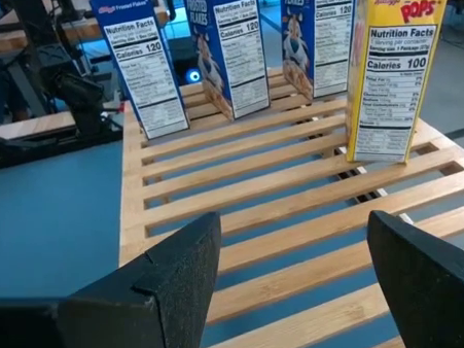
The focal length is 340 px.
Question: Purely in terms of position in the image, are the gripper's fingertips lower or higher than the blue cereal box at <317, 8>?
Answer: lower

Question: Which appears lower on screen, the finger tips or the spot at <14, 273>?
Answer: the spot at <14, 273>

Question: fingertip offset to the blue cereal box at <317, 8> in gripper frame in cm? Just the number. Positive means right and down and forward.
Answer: 3, -9, 21

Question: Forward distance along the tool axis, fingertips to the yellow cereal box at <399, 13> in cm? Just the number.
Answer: 10

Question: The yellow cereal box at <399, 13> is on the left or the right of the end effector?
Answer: right

